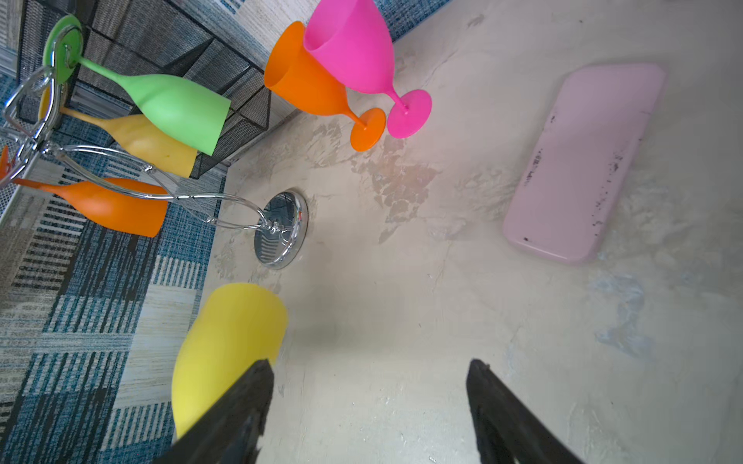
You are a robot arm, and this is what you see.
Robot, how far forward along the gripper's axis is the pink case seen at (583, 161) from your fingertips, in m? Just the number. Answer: 0.161
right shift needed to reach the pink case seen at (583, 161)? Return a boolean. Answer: True
